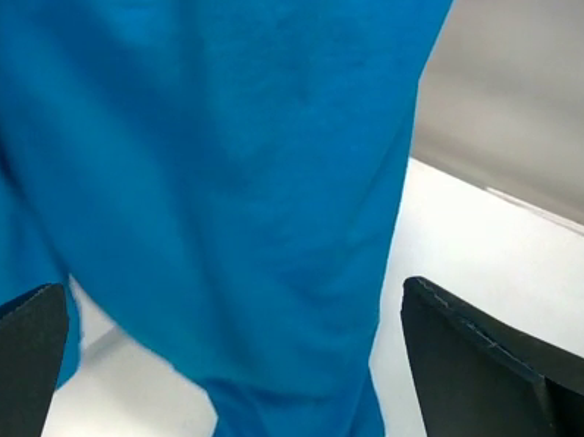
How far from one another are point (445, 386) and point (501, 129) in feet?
2.058

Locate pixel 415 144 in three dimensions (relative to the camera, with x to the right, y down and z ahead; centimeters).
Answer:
(16.5, -10.0, 79.3)

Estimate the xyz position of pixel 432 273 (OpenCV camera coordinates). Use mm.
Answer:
(151, 60, 639)

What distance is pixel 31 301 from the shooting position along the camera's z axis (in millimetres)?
123

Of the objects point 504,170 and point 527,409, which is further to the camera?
point 504,170

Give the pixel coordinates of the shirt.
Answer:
(207,141)

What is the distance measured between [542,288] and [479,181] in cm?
18.6

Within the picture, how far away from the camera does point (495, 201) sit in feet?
2.321

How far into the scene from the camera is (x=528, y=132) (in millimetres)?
670

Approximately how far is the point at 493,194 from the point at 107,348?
1.584ft

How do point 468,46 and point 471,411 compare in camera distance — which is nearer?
point 471,411

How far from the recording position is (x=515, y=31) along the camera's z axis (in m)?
0.608

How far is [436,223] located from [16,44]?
54.1 cm

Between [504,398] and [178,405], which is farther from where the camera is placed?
[178,405]

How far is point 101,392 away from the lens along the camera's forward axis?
0.557 meters

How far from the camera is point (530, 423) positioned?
3.21 inches

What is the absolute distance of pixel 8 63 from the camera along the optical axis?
9.18 inches

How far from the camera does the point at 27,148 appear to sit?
0.250 m
